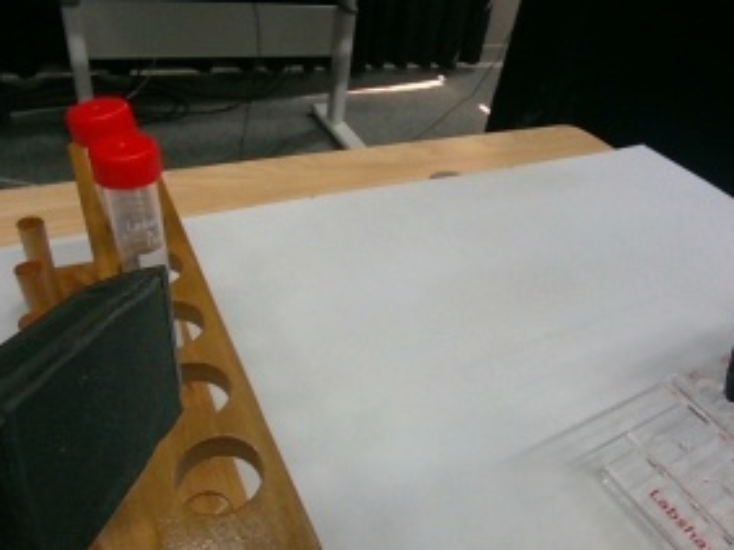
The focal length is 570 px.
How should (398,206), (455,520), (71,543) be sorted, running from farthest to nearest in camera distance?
(398,206)
(455,520)
(71,543)

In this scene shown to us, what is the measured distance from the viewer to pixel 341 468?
0.25m

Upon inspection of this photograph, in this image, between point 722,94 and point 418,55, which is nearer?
point 722,94

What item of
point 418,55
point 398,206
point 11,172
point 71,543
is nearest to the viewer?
point 71,543

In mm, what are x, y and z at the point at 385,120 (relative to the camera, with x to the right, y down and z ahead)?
(69, -563, 2050)

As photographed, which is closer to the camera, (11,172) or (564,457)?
(564,457)

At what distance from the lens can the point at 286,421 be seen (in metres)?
0.27

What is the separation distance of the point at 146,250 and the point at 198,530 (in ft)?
0.33

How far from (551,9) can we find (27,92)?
160.6 centimetres

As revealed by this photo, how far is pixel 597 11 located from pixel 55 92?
1.66 metres

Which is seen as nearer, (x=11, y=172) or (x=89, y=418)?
(x=89, y=418)

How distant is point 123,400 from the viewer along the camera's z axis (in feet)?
0.24

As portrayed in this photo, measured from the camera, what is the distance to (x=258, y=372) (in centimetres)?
28.9

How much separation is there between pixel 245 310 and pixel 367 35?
7.226 ft

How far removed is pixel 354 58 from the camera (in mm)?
2332

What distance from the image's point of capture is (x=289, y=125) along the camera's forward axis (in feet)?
6.27

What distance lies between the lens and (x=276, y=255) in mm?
365

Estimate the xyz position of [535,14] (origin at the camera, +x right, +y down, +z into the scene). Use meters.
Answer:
(0.424, -0.654, 1.379)

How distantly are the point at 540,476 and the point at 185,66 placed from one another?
2157 mm

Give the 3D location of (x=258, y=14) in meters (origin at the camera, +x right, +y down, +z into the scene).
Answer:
(-0.312, -0.752, 1.631)

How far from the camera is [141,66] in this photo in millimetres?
1995

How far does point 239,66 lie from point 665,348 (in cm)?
213.6

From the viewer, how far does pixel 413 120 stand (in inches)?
82.26
